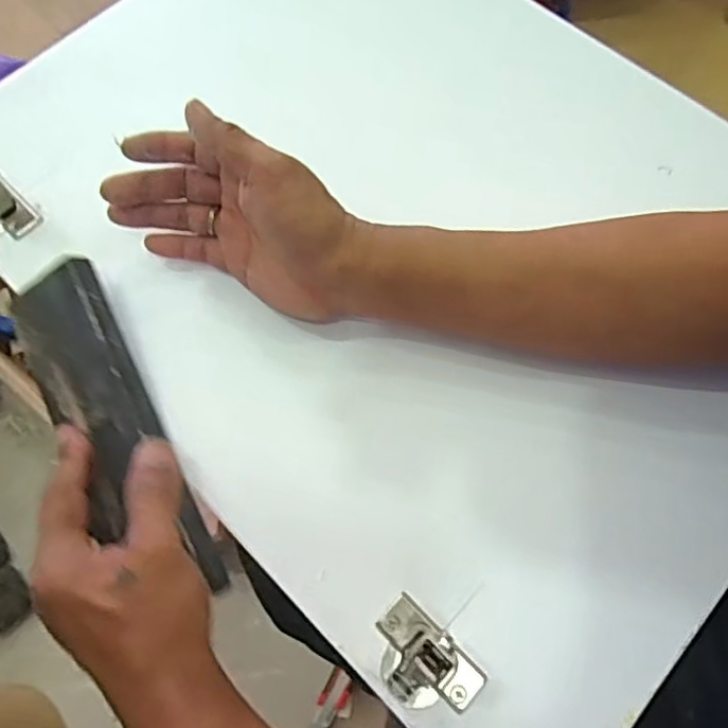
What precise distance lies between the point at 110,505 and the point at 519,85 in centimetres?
43.0

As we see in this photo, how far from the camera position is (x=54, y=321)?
1.325 feet

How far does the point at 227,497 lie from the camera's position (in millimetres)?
377

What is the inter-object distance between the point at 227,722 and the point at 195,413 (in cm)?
16.4

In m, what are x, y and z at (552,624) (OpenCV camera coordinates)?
(0.103, 0.139, 0.333)

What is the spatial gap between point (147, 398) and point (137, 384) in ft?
0.036

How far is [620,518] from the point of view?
341 mm

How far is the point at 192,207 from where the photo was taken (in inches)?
16.06

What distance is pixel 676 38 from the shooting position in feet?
3.453

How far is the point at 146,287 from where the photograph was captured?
43.1 centimetres

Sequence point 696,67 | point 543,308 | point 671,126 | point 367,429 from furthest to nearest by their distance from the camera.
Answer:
point 696,67 → point 671,126 → point 367,429 → point 543,308

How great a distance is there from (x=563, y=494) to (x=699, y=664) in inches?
4.69

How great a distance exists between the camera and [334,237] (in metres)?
0.343

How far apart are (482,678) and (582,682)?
0.052 metres

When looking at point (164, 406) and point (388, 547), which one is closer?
point (388, 547)

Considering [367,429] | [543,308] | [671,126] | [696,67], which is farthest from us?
[696,67]

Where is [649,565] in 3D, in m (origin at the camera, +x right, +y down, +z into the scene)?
(0.158, 0.110, 0.331)

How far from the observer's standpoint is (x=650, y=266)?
313 millimetres

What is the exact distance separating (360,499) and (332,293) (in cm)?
12.2

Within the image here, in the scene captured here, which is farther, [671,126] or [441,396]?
[671,126]

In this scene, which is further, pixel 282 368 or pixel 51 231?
pixel 51 231

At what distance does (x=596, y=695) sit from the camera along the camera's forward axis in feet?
1.051

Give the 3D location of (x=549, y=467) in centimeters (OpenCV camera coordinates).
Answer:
(11.0, 6.0, 35.7)
